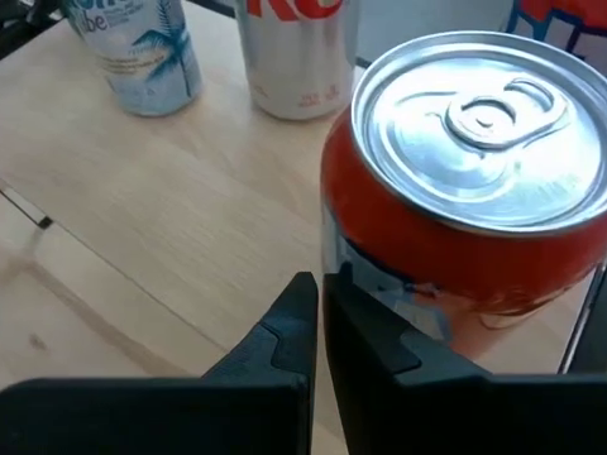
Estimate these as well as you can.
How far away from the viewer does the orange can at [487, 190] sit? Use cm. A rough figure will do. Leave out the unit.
7
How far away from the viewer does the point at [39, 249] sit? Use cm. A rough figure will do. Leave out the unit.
38
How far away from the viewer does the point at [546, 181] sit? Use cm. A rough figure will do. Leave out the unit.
8
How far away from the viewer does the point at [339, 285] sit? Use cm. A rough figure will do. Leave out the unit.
10
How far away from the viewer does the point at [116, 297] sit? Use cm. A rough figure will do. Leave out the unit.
35
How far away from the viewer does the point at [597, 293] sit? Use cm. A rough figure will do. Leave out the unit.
16
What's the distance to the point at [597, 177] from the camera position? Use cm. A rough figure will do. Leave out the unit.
8
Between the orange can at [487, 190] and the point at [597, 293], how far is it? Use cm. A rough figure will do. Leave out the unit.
12
